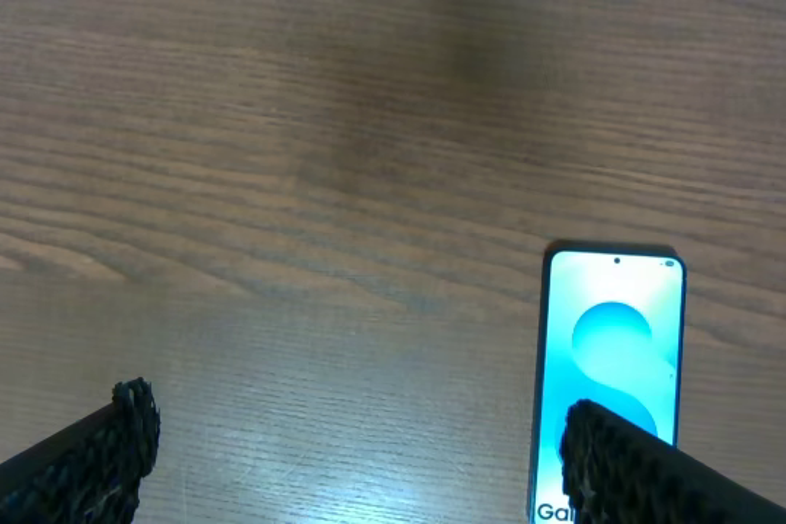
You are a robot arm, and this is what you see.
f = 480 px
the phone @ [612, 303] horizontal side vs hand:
right
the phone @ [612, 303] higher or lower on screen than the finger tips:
higher
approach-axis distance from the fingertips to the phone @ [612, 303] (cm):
15.1
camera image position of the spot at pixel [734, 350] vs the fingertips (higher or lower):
higher
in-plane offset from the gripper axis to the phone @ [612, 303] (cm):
right by 13.9, down by 6.1
